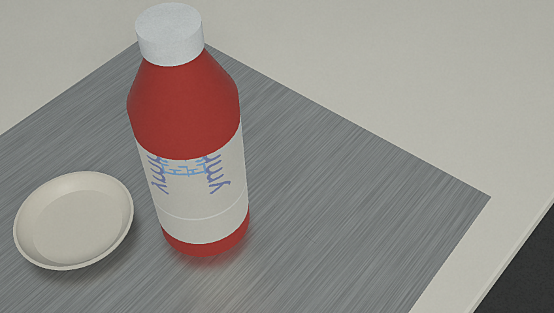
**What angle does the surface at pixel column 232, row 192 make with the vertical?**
0 deg

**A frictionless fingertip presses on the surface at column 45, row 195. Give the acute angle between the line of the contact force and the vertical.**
49 deg

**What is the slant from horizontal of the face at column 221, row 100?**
63 deg

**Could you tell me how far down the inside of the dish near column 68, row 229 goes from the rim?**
1 centimetre

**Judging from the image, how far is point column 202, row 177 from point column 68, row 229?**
12 centimetres

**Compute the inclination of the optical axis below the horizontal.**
50 deg

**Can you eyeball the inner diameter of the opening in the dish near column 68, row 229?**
7 centimetres

